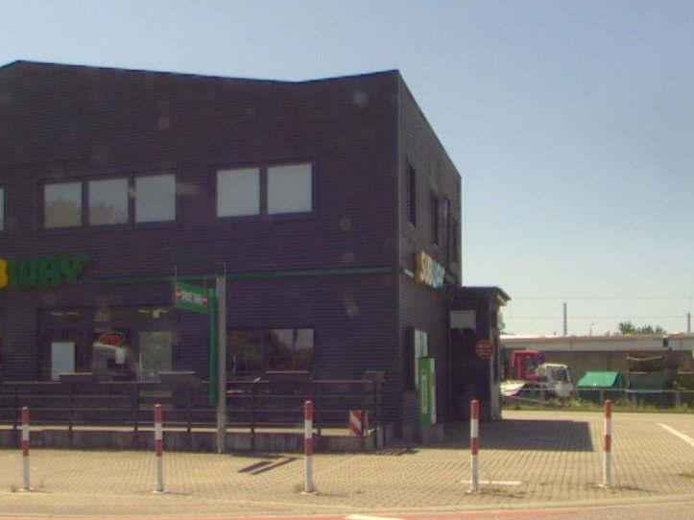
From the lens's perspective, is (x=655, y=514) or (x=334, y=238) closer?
(x=655, y=514)

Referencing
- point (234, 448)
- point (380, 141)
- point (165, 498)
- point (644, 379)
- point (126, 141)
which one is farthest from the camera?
point (644, 379)

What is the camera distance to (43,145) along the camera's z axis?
21876mm

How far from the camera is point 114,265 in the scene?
2107cm

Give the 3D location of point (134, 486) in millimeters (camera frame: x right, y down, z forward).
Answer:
(-2759, 2817, 11865)

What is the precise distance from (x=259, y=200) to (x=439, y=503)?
1153 centimetres

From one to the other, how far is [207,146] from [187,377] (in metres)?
5.78

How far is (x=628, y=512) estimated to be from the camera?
31.9ft

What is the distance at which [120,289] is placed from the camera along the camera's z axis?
2102 cm

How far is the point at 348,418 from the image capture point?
16073 millimetres

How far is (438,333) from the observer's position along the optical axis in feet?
80.8

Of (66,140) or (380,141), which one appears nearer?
(380,141)

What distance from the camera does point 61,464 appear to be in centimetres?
1488

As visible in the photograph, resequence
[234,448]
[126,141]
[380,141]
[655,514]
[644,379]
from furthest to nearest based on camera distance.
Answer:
[644,379] > [126,141] > [380,141] > [234,448] > [655,514]

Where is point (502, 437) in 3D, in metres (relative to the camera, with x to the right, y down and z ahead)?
(3.36, 3.71, 20.61)

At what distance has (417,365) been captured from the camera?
20206mm

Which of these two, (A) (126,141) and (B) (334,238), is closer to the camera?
(B) (334,238)

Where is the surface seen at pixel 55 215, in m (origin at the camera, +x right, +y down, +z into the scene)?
(-6.86, -1.01, 21.80)

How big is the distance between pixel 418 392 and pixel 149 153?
7956 millimetres

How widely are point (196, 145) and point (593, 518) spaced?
45.5 feet

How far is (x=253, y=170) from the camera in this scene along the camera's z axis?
20678 millimetres

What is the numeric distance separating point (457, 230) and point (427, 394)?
422 inches

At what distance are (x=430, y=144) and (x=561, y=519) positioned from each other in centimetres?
1576
